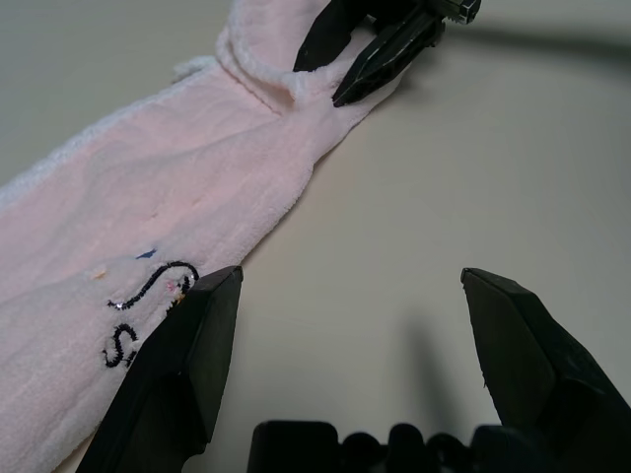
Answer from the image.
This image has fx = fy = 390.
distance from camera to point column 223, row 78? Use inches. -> 9.6
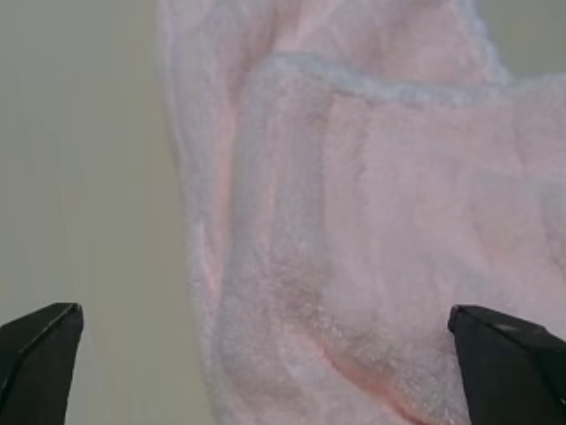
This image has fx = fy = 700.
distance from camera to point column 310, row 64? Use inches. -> 7.7
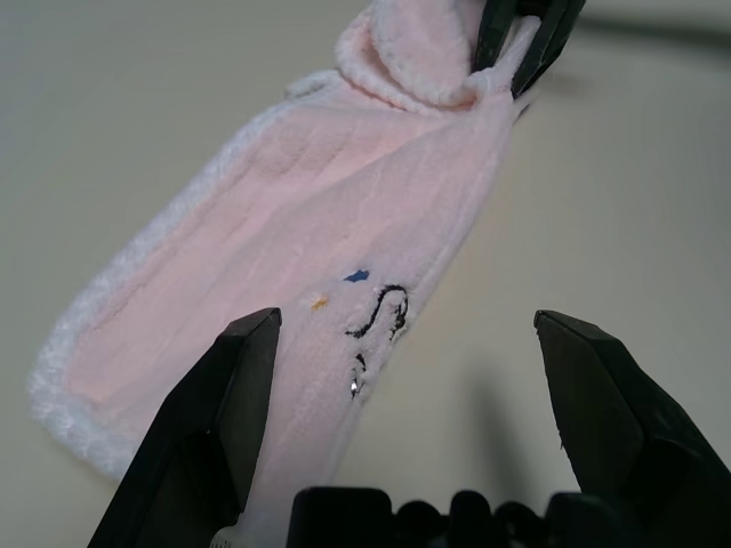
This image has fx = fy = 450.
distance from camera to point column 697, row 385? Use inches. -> 6.3
